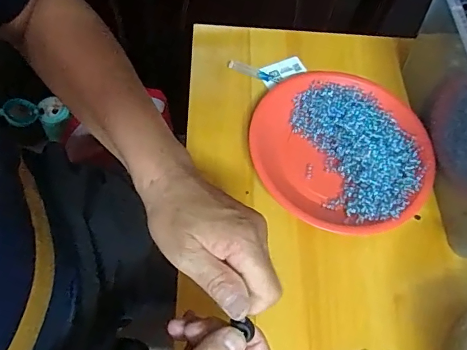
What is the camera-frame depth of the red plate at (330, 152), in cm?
48.5
